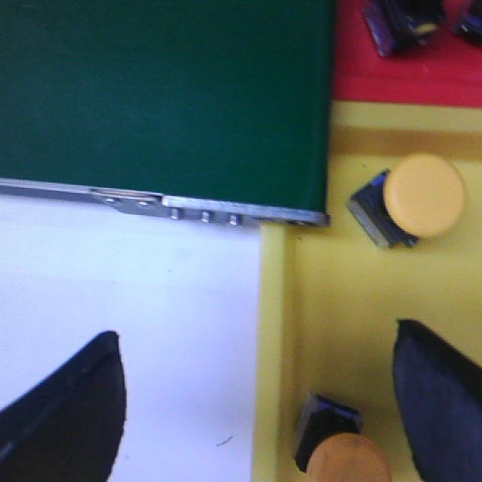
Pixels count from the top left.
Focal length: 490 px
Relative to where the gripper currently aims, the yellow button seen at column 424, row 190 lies 7cm to the right and 1cm up.
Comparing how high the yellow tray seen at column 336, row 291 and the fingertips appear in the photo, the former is higher.
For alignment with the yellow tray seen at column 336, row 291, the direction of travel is right.
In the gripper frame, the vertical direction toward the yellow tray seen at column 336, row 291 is down.
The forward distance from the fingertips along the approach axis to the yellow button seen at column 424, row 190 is 12cm.
